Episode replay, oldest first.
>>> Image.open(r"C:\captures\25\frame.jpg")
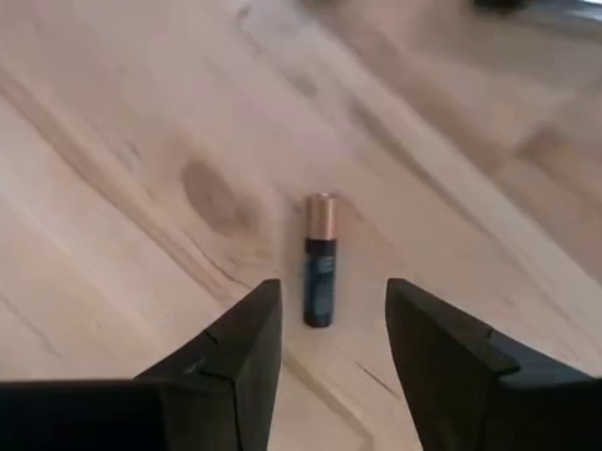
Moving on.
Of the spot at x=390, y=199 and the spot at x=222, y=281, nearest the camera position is the spot at x=390, y=199.
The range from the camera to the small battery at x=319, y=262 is 131 mm.
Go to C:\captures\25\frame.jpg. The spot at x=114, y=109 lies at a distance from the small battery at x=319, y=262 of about 92 mm.
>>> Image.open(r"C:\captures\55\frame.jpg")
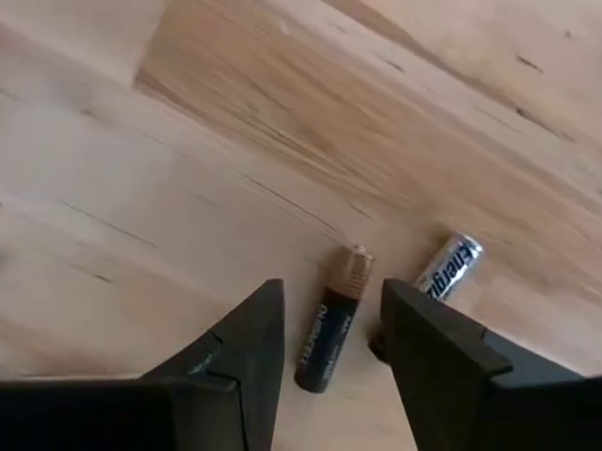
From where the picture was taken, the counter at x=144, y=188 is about 113 mm away.
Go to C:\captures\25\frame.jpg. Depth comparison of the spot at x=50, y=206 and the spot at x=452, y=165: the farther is the spot at x=50, y=206.
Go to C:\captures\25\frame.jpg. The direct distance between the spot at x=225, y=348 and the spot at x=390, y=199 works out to 75 mm.
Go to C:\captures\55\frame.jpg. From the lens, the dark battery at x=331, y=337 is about 117 mm away.
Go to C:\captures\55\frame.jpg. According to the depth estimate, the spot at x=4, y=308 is 115 mm from the camera.
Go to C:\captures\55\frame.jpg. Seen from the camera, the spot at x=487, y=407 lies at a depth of 58 mm.
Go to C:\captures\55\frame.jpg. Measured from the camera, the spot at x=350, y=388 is 126 mm away.
